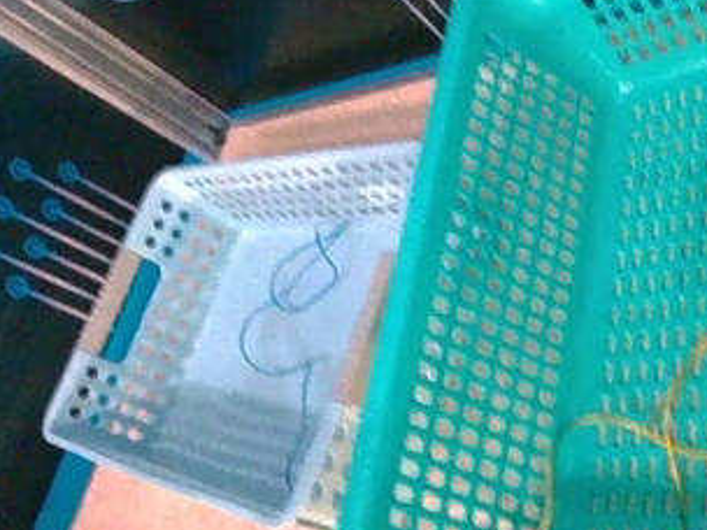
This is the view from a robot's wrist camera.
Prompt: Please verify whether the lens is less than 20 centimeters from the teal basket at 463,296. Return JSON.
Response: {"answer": false}

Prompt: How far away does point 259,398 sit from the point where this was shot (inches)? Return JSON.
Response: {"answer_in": 24.0}

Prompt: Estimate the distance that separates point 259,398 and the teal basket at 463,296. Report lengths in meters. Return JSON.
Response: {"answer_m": 0.241}

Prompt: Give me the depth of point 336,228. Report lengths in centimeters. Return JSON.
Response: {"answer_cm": 62.7}

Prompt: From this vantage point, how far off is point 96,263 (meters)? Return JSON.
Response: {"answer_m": 0.831}

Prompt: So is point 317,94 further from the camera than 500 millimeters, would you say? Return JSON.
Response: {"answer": true}

